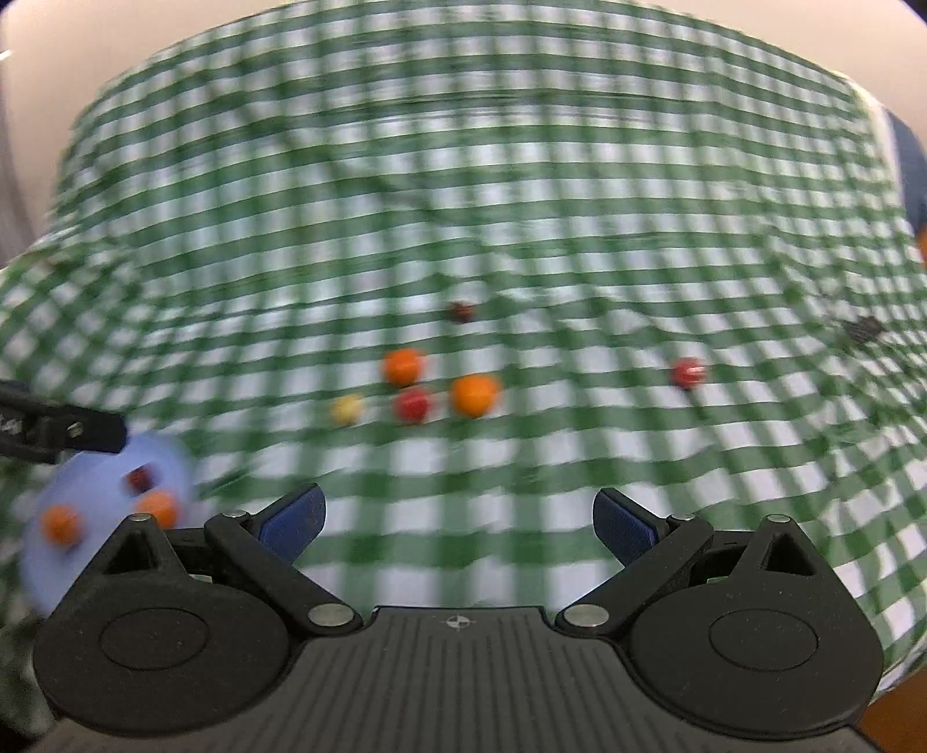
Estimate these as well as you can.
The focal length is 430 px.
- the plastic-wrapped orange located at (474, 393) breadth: 3.9 centimetres.
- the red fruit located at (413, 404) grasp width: 2.9 centimetres.
